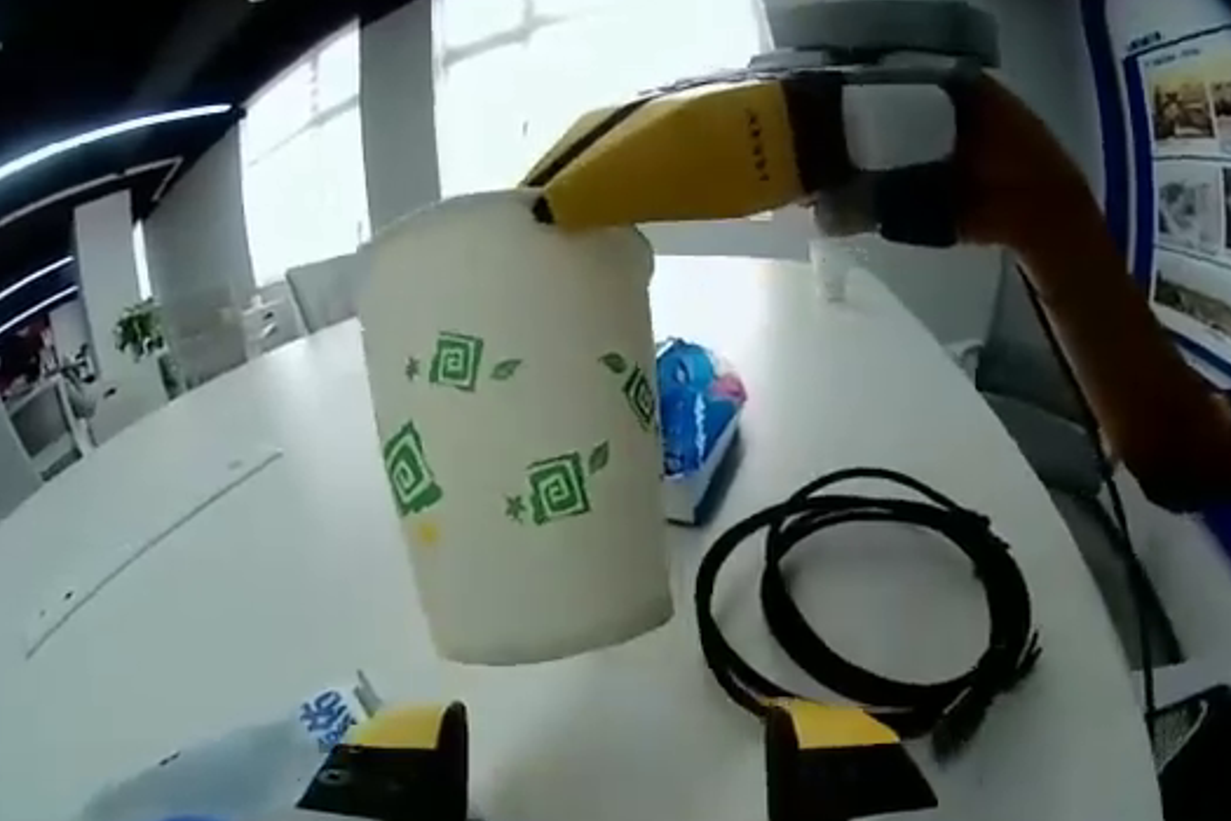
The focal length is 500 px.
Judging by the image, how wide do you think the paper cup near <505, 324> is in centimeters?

Approximately 5.0 cm

